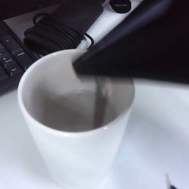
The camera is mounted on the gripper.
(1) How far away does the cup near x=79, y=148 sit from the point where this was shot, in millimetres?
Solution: 160 mm.
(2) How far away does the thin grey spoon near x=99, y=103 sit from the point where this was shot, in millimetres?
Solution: 227 mm.
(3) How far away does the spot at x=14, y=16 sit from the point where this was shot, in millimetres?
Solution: 300 mm.
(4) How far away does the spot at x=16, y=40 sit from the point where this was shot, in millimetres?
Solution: 363 mm.
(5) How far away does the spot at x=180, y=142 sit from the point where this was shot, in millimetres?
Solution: 287 mm.
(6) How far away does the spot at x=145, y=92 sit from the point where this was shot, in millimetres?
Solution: 338 mm.
